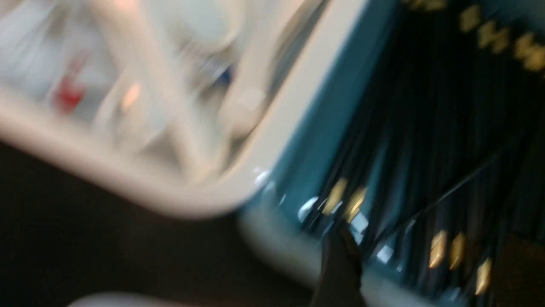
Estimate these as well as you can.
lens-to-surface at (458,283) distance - 25.3 centimeters.
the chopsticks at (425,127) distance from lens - 27.6 centimeters.
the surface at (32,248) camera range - 24.3 centimeters.
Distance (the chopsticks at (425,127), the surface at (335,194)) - 8.2 centimeters.
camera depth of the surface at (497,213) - 26.6 centimeters.
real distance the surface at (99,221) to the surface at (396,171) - 20.0 centimeters.
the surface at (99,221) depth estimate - 25.1 centimeters.
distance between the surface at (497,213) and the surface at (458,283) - 5.6 centimeters.
